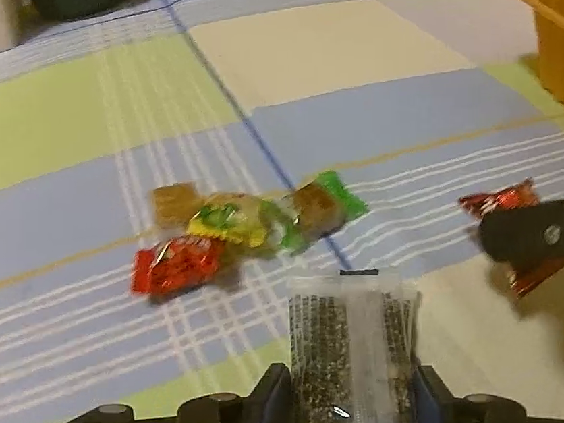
true width of the candy at (189, 260):
20 millimeters
